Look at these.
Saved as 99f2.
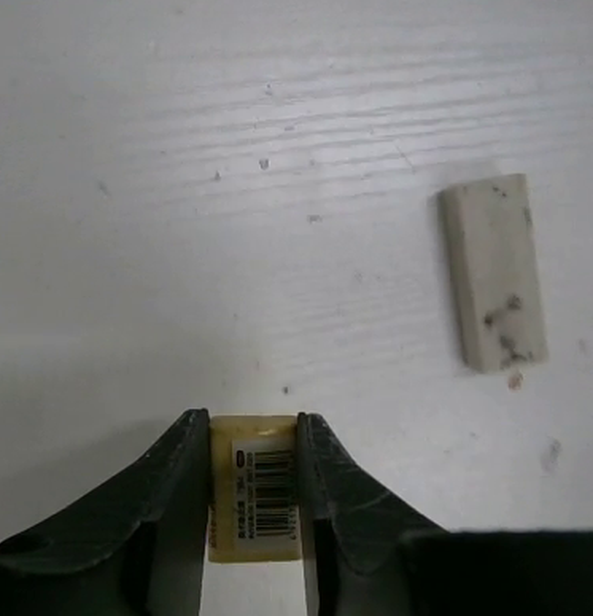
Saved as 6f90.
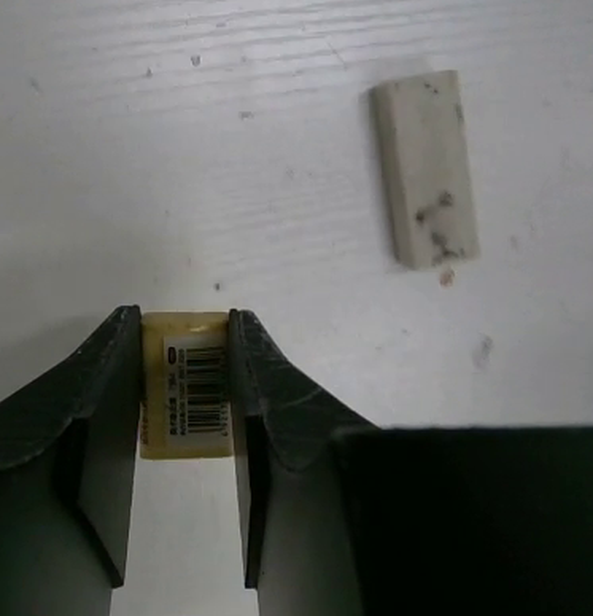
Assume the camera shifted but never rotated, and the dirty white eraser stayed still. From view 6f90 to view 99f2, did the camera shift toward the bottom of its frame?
no
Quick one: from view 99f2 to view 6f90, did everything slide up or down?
up
